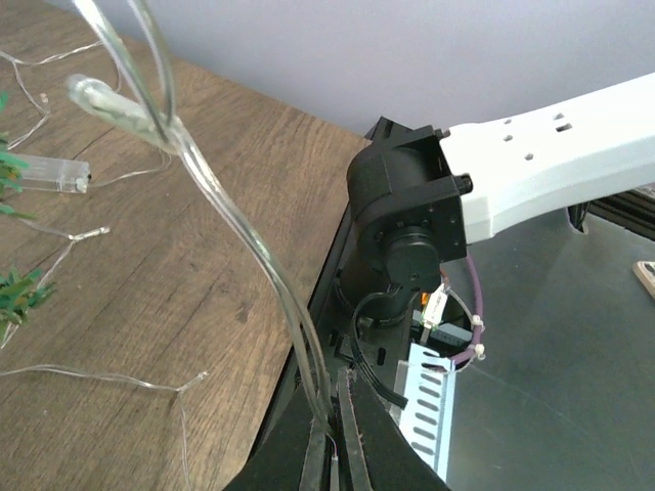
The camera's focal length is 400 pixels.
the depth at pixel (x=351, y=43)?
51 centimeters from the camera.
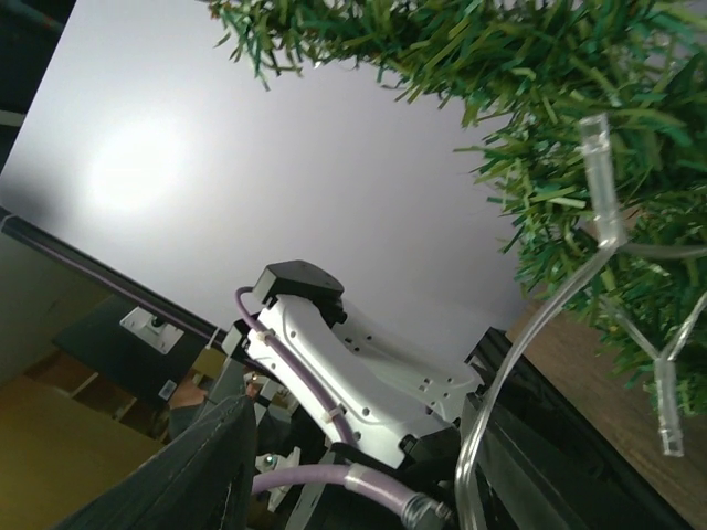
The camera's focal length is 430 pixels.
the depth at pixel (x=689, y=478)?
39 centimeters from the camera.
